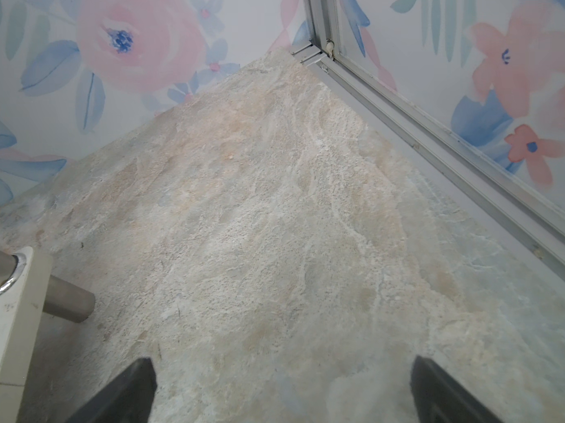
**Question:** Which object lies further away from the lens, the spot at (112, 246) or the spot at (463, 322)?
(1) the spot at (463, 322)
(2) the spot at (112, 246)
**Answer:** (2)

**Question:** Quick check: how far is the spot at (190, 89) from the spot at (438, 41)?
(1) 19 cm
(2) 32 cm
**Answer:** (2)

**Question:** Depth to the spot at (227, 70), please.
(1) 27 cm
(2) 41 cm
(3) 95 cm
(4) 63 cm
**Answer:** (2)

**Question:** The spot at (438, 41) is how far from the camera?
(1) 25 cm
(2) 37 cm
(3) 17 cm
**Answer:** (1)

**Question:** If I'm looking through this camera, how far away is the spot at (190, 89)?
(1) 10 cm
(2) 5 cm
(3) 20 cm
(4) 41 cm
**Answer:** (4)

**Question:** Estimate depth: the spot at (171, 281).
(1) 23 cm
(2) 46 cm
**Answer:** (1)

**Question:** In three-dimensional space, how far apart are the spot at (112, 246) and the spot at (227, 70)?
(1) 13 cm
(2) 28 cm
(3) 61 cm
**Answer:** (2)

